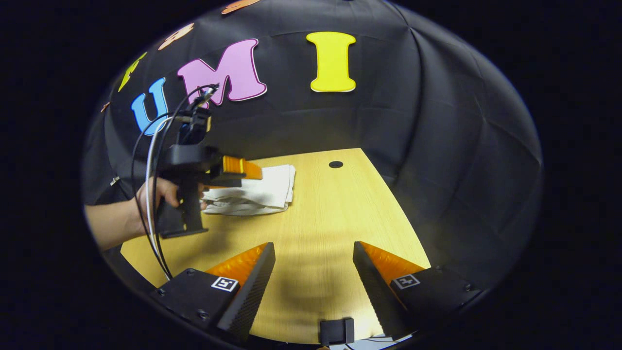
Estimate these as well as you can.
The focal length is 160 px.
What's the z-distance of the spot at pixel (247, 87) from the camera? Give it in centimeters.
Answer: 43.5 centimeters or so.
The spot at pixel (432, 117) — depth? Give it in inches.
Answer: 17.4 inches.
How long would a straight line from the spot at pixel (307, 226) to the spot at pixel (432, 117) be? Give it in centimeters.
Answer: They're about 65.6 centimeters apart.
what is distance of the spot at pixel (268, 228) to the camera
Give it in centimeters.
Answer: Roughly 37.1 centimeters from the viewpoint.
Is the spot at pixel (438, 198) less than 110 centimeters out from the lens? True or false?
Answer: True.
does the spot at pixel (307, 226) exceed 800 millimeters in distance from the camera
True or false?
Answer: False.
